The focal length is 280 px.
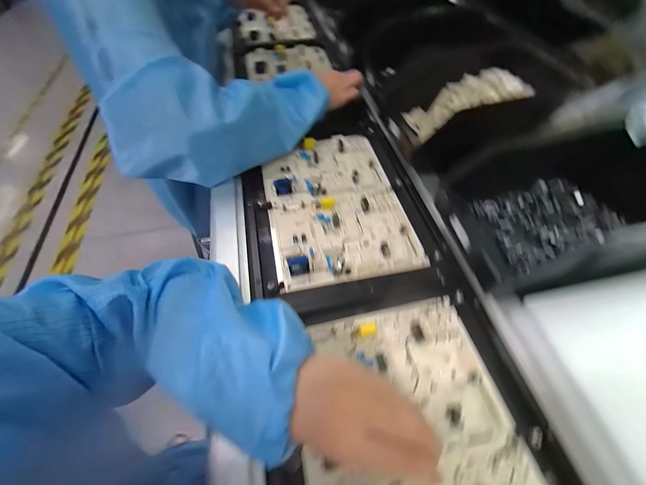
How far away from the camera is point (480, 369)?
0.295 metres

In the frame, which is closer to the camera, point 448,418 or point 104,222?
point 448,418

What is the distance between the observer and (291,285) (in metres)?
0.350

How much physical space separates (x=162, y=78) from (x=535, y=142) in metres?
0.458

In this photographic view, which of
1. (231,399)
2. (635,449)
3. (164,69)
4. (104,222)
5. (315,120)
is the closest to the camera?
(231,399)

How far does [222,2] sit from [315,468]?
888 mm

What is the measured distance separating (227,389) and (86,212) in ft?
5.492

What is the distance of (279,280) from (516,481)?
0.958 ft

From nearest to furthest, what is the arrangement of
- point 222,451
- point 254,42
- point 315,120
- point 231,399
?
1. point 231,399
2. point 222,451
3. point 315,120
4. point 254,42

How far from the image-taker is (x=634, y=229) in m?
0.252

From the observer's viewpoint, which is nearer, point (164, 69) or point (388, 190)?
point (164, 69)

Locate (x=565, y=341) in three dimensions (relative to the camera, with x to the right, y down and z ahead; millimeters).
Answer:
(256, 105, 295)

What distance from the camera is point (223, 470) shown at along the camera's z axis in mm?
376

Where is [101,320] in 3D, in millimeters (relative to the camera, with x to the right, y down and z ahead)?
(-201, 71, 253)

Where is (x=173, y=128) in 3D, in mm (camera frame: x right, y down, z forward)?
(-197, -150, 367)

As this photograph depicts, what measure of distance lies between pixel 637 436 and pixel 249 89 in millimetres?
576

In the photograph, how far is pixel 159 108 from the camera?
1.193ft

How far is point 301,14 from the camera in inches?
32.66

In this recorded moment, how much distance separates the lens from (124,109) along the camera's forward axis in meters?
0.380

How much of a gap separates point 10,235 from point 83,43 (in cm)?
139.6

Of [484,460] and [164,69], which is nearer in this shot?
[484,460]

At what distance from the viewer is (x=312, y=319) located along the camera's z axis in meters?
0.322

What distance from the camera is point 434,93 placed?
0.488 m
